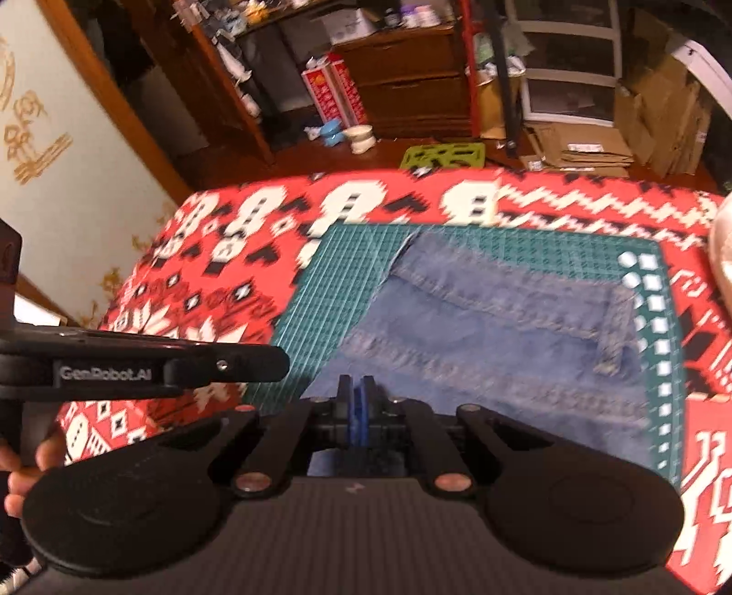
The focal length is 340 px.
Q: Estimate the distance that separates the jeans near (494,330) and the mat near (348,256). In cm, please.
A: 14.9
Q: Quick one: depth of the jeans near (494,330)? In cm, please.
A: 18.0
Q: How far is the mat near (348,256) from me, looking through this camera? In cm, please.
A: 29.0
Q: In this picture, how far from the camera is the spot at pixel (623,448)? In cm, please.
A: 11.7
